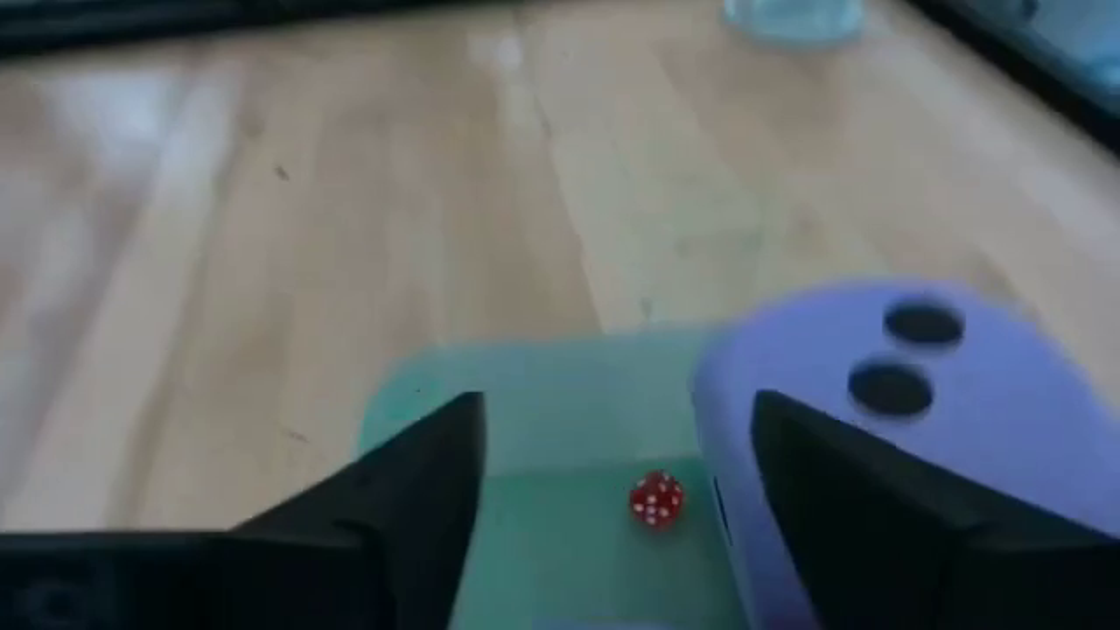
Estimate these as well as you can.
Question: Can I get the width of the small red die at (658, 492), in millimetres?
Answer: 18

